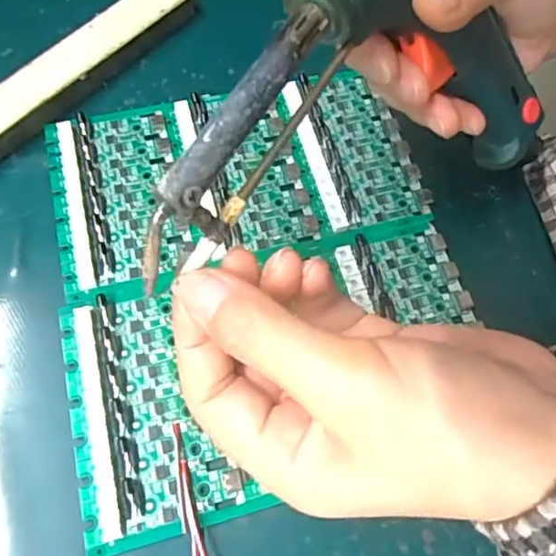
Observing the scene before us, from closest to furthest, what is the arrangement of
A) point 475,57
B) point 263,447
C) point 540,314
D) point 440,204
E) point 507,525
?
1. point 507,525
2. point 263,447
3. point 475,57
4. point 540,314
5. point 440,204

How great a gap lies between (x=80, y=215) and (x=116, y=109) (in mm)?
71

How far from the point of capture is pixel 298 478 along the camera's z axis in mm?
176

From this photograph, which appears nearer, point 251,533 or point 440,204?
point 251,533

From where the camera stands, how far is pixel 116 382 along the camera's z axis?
0.25 meters

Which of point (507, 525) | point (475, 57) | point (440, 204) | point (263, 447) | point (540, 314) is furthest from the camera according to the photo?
point (440, 204)

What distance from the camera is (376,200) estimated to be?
300 millimetres

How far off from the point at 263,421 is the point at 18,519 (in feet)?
0.40

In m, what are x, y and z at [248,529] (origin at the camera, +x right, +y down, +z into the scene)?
(-0.012, 0.100, 0.240)

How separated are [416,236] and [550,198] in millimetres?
108

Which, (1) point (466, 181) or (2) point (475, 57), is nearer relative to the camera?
(2) point (475, 57)

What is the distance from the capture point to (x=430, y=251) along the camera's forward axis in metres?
0.29

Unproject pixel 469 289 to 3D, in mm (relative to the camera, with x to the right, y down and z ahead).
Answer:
(94, 5, 283)

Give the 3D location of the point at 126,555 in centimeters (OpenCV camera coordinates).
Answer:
(-5.9, 10.7, 23.2)

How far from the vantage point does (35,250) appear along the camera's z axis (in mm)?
280

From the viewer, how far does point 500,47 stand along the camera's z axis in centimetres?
24.3

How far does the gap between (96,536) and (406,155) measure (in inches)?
9.16

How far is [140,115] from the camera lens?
31.2 centimetres

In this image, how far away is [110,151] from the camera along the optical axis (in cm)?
30.1

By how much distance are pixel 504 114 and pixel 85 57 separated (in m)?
0.22

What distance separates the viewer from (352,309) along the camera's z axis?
0.22 m

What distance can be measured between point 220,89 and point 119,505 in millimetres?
222
